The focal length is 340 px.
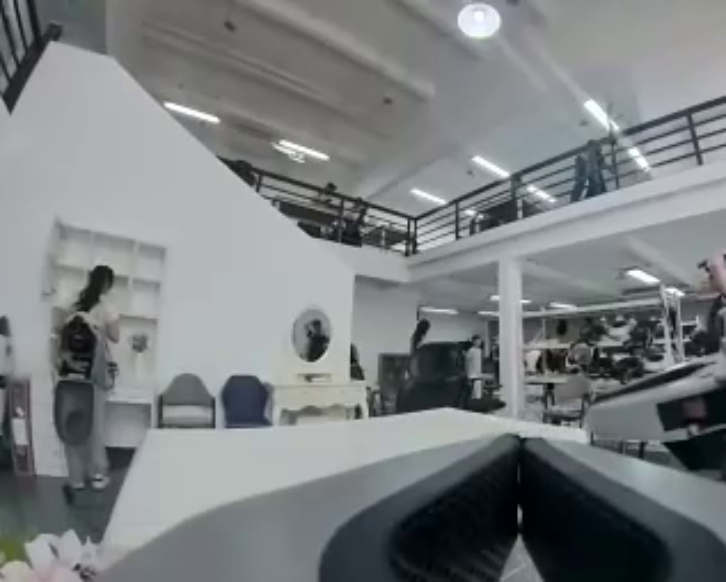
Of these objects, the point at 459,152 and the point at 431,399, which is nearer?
the point at 431,399

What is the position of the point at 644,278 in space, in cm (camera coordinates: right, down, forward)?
(396.8, -14.6, 383.9)

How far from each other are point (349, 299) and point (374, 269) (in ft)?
4.84

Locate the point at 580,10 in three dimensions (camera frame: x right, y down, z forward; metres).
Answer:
(2.382, -3.648, 2.987)

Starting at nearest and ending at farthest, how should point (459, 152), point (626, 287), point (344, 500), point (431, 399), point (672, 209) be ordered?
1. point (344, 500)
2. point (431, 399)
3. point (672, 209)
4. point (626, 287)
5. point (459, 152)

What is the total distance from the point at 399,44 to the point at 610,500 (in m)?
5.90

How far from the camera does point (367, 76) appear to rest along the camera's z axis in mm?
5326

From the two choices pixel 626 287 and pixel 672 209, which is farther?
pixel 626 287

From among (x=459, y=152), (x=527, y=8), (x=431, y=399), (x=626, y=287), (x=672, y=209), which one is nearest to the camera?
(x=431, y=399)

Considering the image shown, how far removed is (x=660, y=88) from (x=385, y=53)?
13.209ft

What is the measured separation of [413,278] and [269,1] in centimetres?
464.1

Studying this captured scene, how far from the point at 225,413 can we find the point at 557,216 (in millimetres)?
3966

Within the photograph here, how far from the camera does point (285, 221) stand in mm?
3860

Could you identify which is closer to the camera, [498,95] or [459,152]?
[498,95]

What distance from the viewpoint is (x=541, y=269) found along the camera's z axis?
4.29 meters

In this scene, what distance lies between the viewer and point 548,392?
11.596 ft

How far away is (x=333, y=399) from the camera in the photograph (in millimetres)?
3556

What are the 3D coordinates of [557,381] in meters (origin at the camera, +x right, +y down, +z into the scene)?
(2.113, 1.085, 3.426)

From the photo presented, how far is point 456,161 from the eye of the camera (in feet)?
18.77

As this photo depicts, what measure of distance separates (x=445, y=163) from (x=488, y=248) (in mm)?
2251

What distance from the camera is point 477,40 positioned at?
404.5cm

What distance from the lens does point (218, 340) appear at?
10.999 feet

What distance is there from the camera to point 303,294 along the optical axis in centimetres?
390.2
